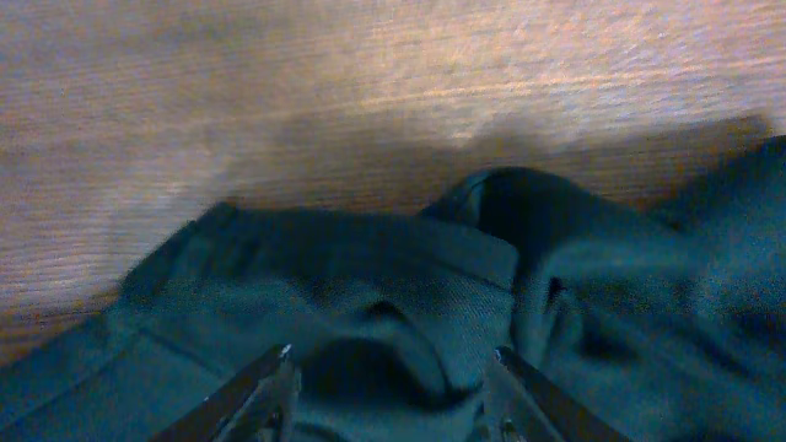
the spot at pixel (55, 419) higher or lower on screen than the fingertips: Lower.
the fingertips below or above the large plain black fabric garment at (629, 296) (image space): Below.
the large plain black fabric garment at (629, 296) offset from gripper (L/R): 8.7 cm right.
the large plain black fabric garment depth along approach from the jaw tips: 4.8 cm.
